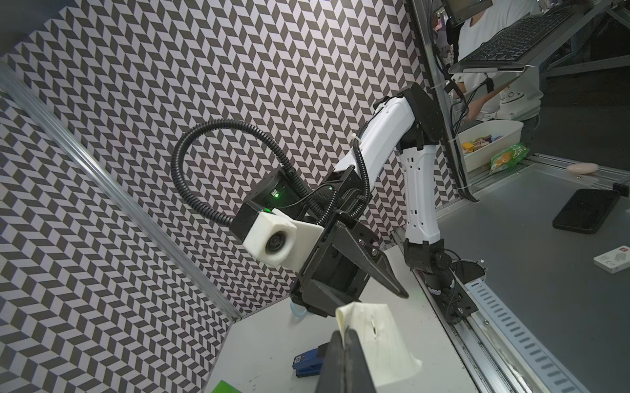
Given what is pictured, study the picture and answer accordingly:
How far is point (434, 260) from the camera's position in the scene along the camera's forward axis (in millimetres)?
460

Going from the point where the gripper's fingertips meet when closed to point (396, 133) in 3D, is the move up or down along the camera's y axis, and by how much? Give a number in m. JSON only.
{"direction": "up", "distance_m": 0.177}

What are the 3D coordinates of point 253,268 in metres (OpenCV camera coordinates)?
(-0.309, 0.206, 0.840)

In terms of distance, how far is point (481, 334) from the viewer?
1.374ft

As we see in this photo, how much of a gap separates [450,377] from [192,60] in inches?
34.85

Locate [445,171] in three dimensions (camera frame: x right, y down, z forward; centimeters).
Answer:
(36.6, -12.4, 73.0)

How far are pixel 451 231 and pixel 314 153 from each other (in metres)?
0.468

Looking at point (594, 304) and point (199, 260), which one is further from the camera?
point (199, 260)

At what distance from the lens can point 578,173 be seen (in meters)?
0.579

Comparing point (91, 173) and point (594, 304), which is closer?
point (594, 304)

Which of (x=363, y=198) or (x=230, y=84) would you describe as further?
(x=230, y=84)

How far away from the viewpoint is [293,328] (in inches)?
26.73

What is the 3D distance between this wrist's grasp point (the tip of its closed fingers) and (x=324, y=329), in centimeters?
57.9

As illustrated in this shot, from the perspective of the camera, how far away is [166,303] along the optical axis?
692 mm

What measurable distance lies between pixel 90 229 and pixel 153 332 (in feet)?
1.042

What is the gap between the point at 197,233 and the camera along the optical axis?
769mm

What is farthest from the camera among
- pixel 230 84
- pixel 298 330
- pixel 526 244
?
pixel 298 330

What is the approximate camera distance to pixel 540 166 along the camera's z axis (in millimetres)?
693

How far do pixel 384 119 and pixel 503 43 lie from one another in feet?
1.360

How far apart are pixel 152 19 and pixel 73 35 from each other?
7.49 inches

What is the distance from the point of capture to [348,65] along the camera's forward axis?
2.006ft

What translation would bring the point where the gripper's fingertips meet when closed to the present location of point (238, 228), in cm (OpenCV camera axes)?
(-7.9, -3.7, 8.6)

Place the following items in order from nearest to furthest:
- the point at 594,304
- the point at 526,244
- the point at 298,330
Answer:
the point at 594,304
the point at 526,244
the point at 298,330

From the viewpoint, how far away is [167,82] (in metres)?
0.589

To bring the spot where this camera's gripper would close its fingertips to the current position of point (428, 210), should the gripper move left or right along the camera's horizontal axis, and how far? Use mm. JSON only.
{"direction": "right", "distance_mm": 188}

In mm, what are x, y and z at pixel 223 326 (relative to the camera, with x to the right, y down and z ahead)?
(-423, 410, 837)

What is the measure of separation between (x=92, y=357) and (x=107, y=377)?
0.176ft
